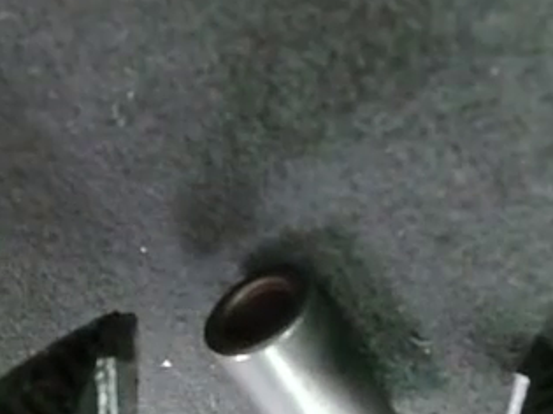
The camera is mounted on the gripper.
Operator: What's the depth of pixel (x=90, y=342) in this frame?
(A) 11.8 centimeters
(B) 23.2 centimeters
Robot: A
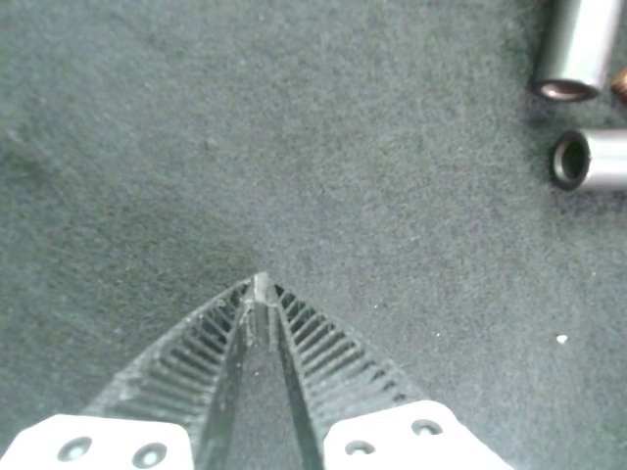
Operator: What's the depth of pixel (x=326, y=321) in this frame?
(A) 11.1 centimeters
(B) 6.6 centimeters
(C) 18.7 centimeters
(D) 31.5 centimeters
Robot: A
